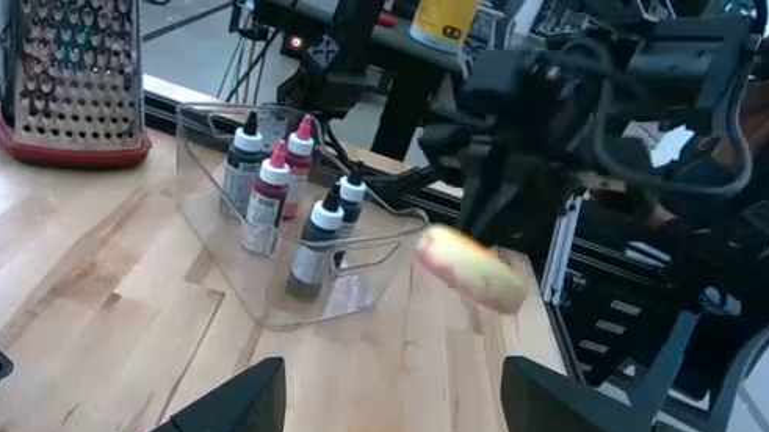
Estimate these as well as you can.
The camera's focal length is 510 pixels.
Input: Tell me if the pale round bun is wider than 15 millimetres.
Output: Yes.
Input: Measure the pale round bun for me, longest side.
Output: 79 millimetres.
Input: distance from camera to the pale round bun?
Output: 321 millimetres.
